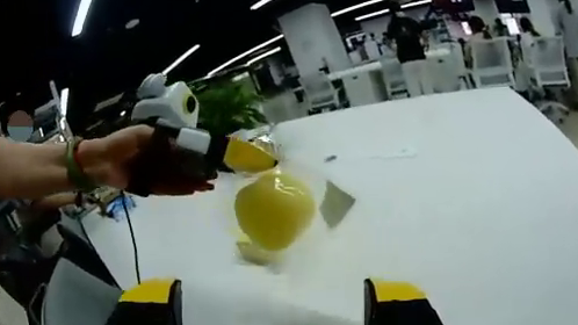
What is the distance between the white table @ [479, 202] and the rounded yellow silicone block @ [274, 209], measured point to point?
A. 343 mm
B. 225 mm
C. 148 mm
A
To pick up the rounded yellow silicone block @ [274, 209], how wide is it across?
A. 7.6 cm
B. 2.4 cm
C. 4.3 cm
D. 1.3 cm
A
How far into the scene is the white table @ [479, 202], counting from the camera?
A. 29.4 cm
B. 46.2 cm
A
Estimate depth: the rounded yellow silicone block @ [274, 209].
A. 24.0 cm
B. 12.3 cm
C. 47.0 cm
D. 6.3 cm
A
